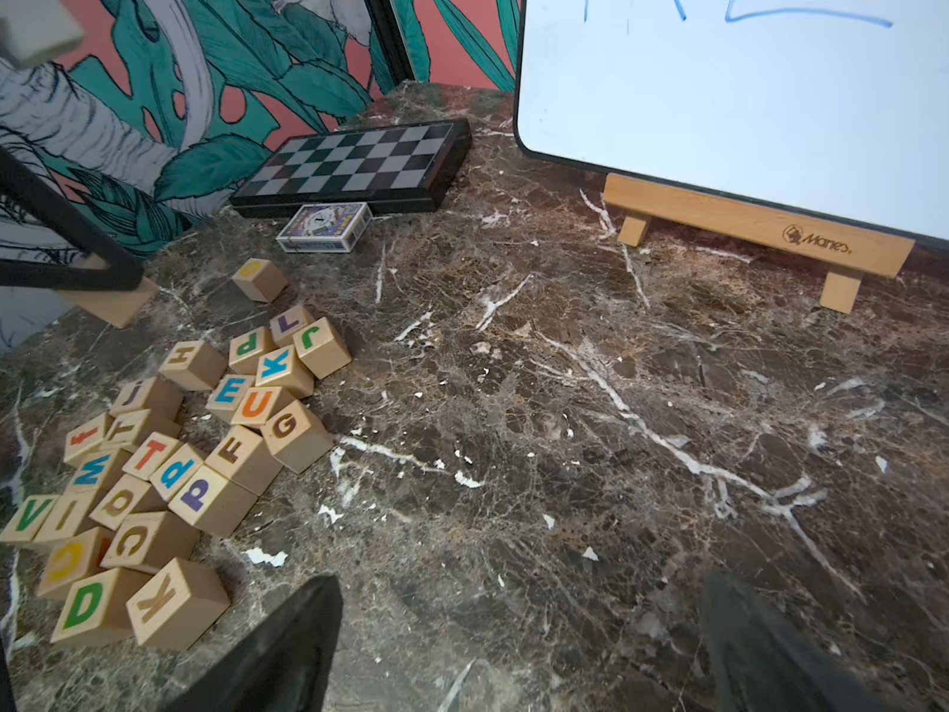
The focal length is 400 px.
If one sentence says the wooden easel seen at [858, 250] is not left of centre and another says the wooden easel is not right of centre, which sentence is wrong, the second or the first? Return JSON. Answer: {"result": "the second"}
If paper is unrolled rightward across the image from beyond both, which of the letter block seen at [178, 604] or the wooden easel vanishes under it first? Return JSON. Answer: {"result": "the letter block"}
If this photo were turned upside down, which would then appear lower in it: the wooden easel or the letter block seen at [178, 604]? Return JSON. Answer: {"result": "the wooden easel"}
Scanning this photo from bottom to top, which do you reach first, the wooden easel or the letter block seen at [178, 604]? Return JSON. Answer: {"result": "the letter block"}
